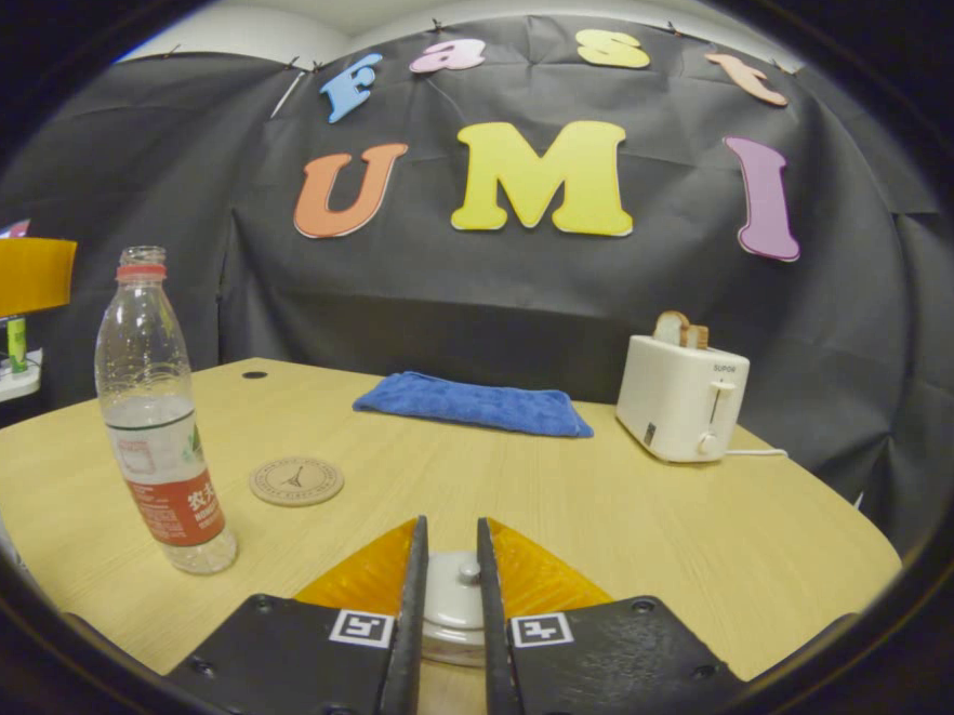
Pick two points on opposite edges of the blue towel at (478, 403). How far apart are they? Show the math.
Actual size ≈ 34.3 cm
Endpoints: (372, 390), (579, 416)
Size in the image = √((579 − 372)² + (416 − 390)²) = 209 px
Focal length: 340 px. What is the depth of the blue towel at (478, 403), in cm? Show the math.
Distance from the camera = focal length × actual size ÷ size in the image = 340 × 34.3 ÷ 209 = 55.8 cm
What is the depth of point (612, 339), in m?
0.576
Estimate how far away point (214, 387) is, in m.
0.545
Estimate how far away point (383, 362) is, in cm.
73.8
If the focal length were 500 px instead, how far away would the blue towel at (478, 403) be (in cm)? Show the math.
Distance from the camera = focal length × actual size ÷ size in the image = 500 × 34.3 ÷ 209 = 82.1 cm
